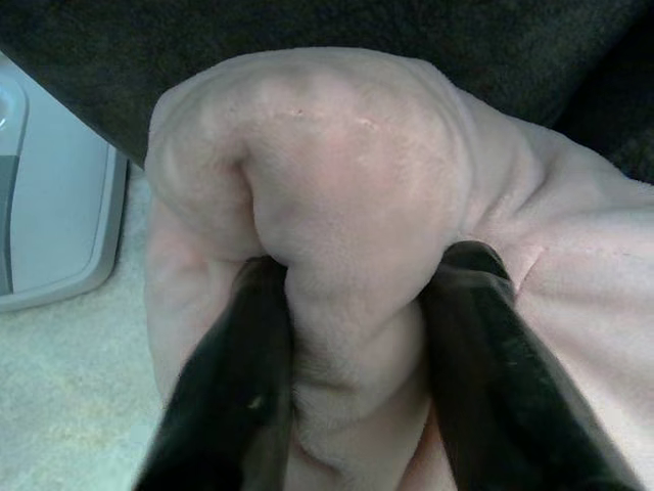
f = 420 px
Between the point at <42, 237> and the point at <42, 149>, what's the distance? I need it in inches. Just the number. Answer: 3.3
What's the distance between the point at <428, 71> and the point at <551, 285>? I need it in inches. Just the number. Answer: 2.3
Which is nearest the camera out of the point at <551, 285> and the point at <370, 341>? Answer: point at <370, 341>
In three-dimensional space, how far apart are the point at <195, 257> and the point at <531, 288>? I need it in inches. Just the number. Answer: 3.2
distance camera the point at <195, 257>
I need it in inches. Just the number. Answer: 3.9
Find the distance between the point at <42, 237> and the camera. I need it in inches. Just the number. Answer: 13.7
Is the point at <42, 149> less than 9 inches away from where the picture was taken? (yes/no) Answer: No
